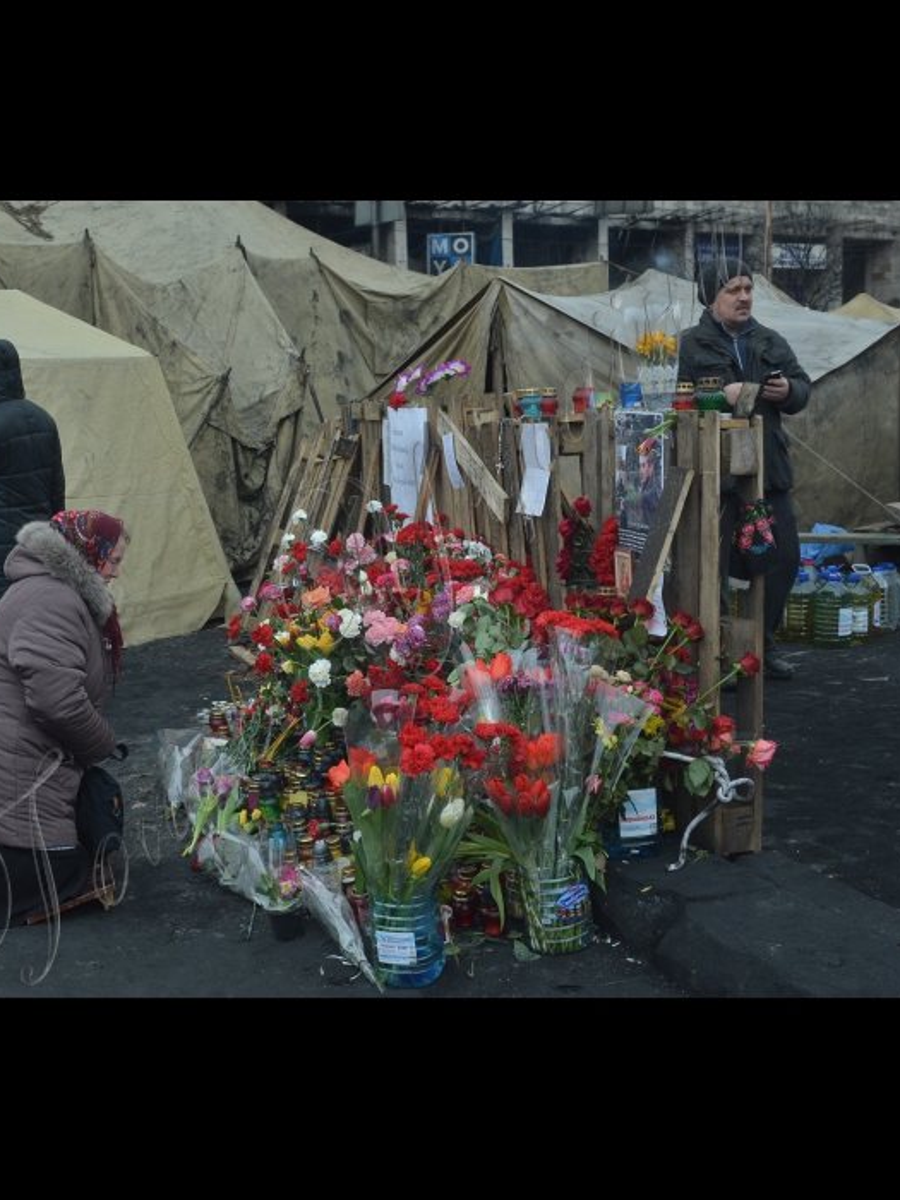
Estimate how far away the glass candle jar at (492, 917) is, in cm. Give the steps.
Opposite edges: (486, 891), (495, 937)
True size: about 12.8 cm
Size in pixels = sqrt((495 - 486)^2 + (937 - 891)^2) = 47 px
Focal length: about 1260 px
Distance from the camera = focal length * true size / size in pixels = 1260 * 12.8 / 47 = 343.1 cm
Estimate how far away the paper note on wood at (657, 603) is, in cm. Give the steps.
Opposite edges: (661, 572), (660, 638)
True size: about 19.8 cm
Size in pixels = sqrt((661 - 660)^2 + (638 - 572)^2) = 66 px
Distance from the camera = focal length * true size / size in pixels = 1260 * 19.8 / 66 = 378.0 cm
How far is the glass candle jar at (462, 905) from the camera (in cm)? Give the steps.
Opposite edges: (463, 886), (463, 930)
True size: about 12.5 cm
Size in pixels = 930 - 886 = 44 px
Distance from the camera = focal length * true size / size in pixels = 1260 * 12.5 / 44 = 358.0 cm
